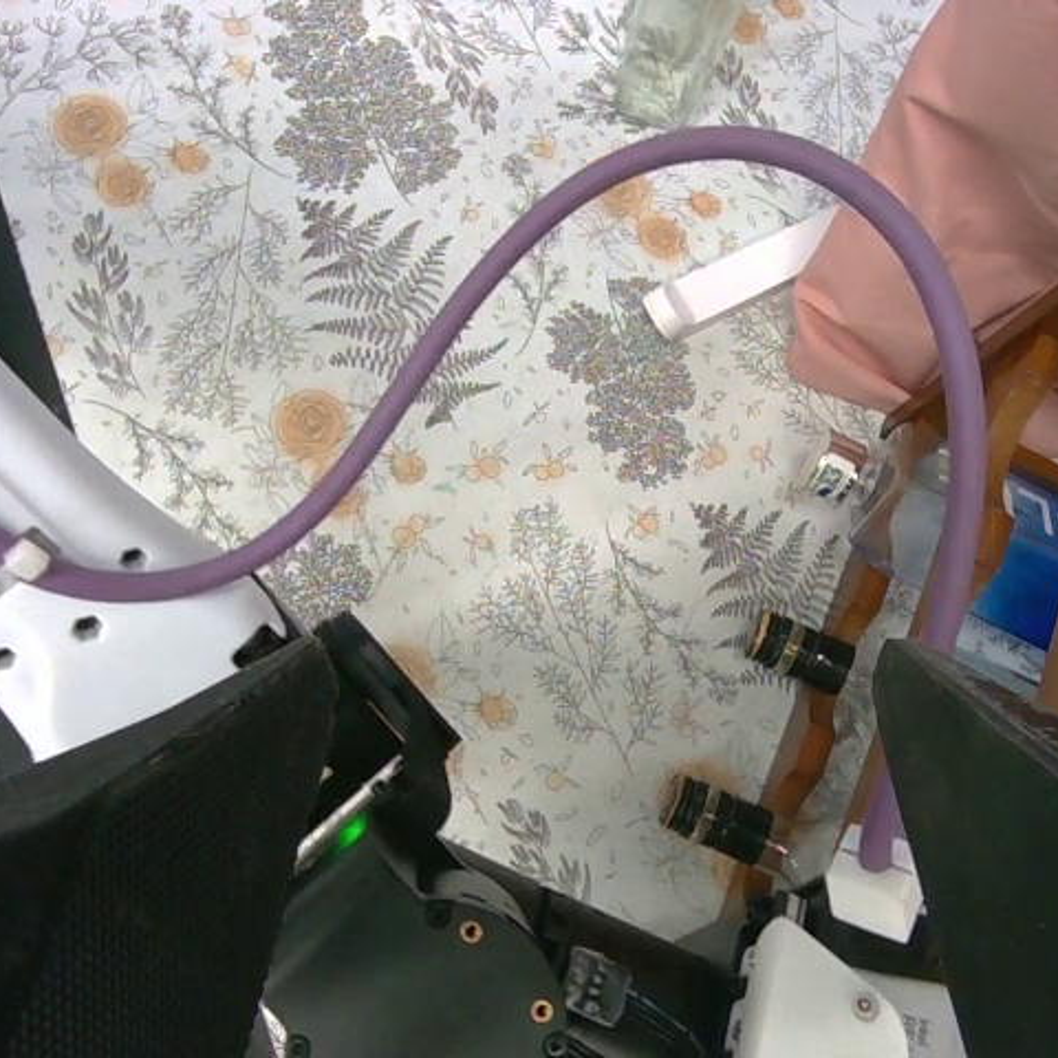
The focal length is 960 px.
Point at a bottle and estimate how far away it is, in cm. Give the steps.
Location: (664, 76)
Edge pixels: (621, 56), (717, 66)
Size in pixels = √((717 - 621)² + (66 - 56)²) = 97 px
Physical size ≈ 6.3 cm
Distance = focal length · physical size / size in pixels = 960 · 6.3 / 97 = 62.4 cm
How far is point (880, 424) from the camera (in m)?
0.58
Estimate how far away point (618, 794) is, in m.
0.50
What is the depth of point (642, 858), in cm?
49.6
